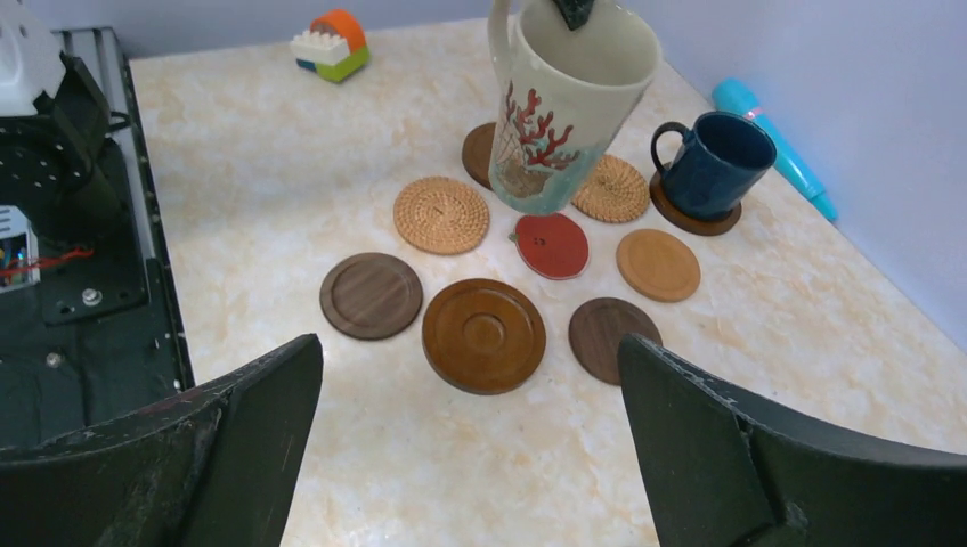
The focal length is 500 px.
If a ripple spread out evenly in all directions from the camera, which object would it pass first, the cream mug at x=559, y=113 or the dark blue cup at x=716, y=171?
the cream mug
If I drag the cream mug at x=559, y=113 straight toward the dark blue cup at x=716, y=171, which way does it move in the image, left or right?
right
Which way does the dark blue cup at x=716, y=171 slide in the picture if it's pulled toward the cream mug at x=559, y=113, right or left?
left
